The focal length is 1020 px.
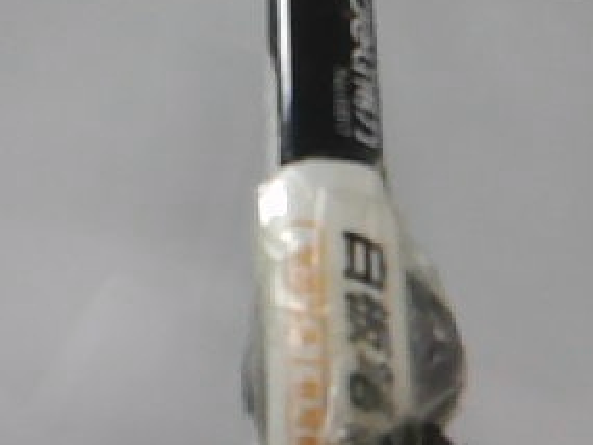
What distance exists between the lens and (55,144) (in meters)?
0.248

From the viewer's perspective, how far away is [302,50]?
13.4 centimetres

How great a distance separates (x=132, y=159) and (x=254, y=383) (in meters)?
0.130

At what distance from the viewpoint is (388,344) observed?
117mm

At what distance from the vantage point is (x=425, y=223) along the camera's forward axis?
22.8 centimetres

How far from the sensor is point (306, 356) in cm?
11.4

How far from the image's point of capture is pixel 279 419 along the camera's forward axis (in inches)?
4.43

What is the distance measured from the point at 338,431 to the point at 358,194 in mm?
30

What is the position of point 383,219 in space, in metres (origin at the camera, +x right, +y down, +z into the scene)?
(0.011, 0.000, 0.125)

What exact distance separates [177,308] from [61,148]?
4.8 centimetres

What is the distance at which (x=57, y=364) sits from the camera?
10.76 inches

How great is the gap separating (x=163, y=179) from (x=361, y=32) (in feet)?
0.370

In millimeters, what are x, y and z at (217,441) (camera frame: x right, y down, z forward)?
(-21, 57, 265)

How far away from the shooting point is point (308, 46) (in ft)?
0.439

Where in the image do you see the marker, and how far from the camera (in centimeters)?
(333, 186), 12.4 centimeters
